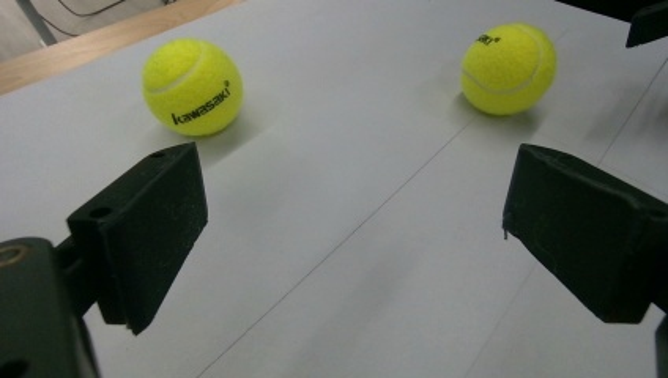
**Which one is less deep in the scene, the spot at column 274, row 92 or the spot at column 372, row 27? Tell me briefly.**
Going with the spot at column 274, row 92.

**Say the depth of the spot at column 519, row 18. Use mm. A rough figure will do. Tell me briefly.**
About 392 millimetres.

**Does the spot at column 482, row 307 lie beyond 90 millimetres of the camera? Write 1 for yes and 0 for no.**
1

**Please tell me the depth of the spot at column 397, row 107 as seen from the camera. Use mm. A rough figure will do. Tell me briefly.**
Close to 287 millimetres.

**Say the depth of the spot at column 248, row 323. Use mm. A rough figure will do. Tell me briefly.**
The camera is 176 millimetres from the spot at column 248, row 323.

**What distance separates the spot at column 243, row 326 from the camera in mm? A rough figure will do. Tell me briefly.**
It's 175 millimetres away.

